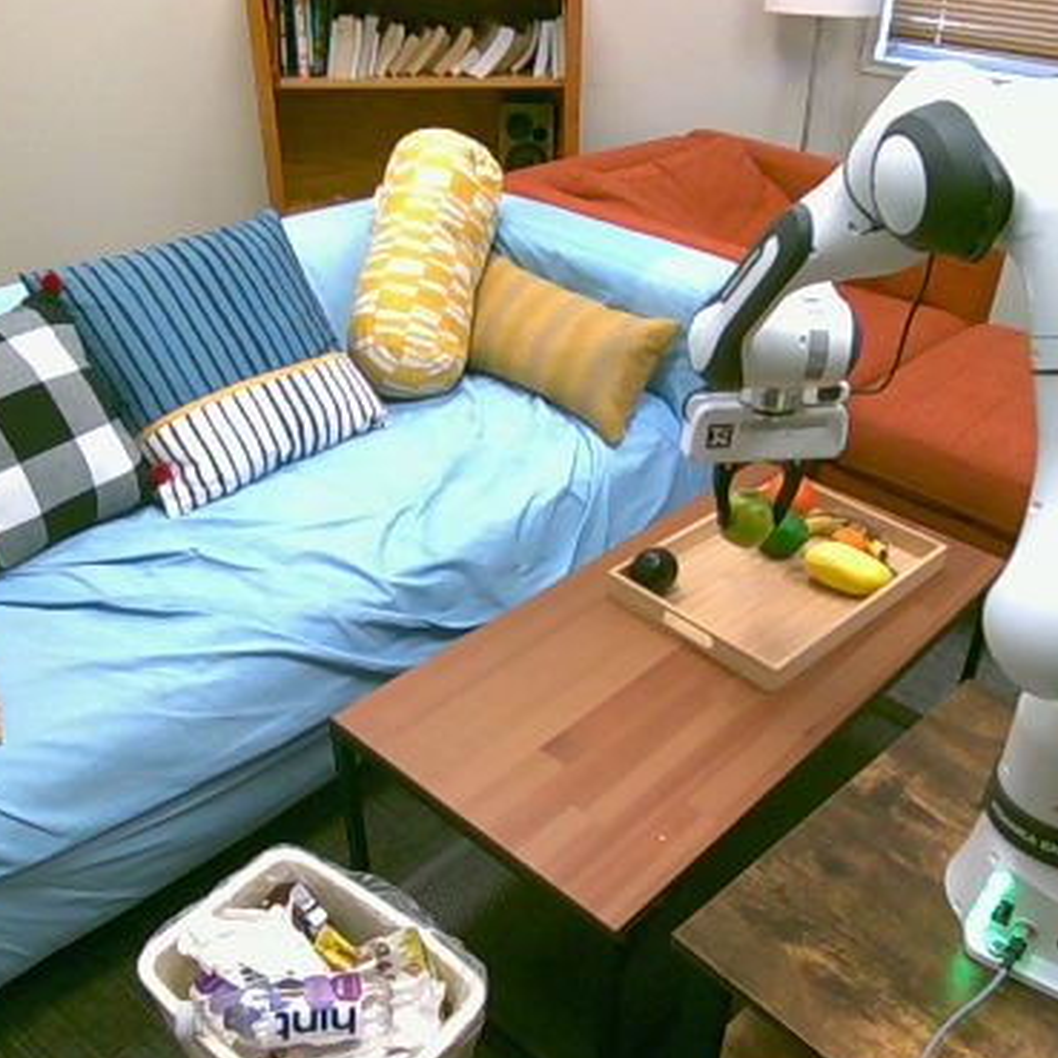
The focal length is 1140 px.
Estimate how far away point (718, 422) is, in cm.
132.8
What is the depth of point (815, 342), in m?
1.165
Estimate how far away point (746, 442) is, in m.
1.346
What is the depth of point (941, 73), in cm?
86.7
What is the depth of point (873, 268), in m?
1.008
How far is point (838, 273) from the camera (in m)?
1.020
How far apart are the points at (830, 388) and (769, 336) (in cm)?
18.6
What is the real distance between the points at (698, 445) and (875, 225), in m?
0.414
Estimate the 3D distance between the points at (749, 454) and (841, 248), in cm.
38.7
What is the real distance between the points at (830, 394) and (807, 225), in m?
0.340
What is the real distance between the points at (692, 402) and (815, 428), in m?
0.156
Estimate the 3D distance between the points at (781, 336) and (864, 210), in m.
0.211
